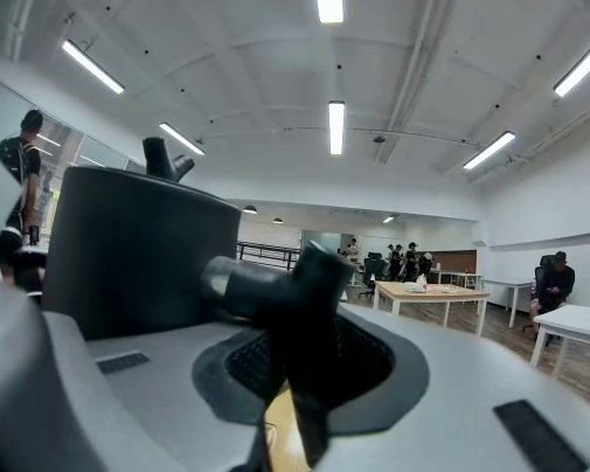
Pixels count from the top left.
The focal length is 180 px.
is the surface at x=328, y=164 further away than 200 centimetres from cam Yep
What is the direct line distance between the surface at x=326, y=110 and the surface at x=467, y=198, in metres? 4.337 metres
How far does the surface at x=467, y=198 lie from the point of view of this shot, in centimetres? 338.9 centimetres
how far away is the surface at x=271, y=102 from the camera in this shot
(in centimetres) 307.1 centimetres
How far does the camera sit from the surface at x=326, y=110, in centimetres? 301.0 centimetres
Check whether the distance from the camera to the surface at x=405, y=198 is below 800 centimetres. Yep
